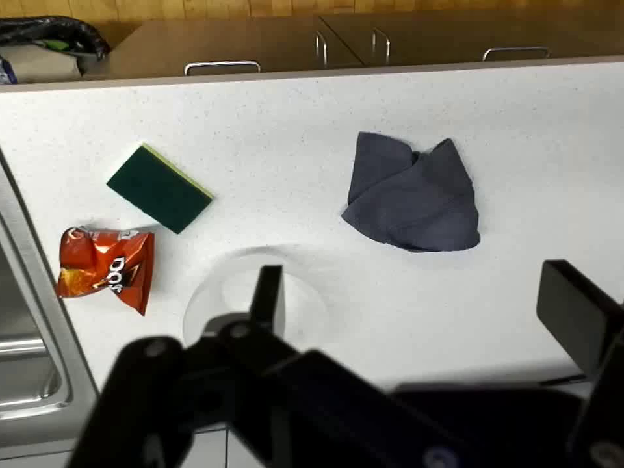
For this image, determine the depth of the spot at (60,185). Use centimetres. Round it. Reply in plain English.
The spot at (60,185) lies at roughly 60 cm from the camera.

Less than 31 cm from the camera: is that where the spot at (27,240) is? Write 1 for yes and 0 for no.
0

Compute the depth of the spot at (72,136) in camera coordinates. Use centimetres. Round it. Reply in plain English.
Along the camera's viewing axis, the spot at (72,136) is 57 cm out.

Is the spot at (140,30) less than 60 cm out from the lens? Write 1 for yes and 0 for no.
0

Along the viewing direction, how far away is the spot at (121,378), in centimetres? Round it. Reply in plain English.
The distance between the lens and the spot at (121,378) is 10 cm.

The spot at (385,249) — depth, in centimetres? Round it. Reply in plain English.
The picture puts the spot at (385,249) at a depth of 71 cm.

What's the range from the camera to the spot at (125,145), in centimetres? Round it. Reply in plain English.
The camera sees the spot at (125,145) at a depth of 58 cm.

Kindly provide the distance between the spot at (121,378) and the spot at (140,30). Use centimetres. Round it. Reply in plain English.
The real-world distance between the spot at (121,378) and the spot at (140,30) is approximately 128 cm.

